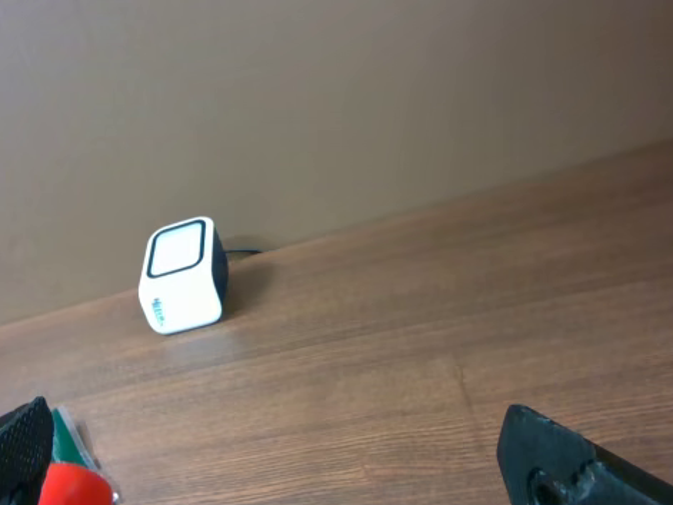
**Project the fingertip-to-boxy white scanner @ <186, 269> vector onto the approach axis: how long is it?
a) 28.0 inches
b) 15.1 inches**
b) 15.1 inches

**The gripper needs to line up with the boxy white scanner @ <186, 269>; what side-to-side move does that take?
a) right 4.0 inches
b) left 4.0 inches**
b) left 4.0 inches

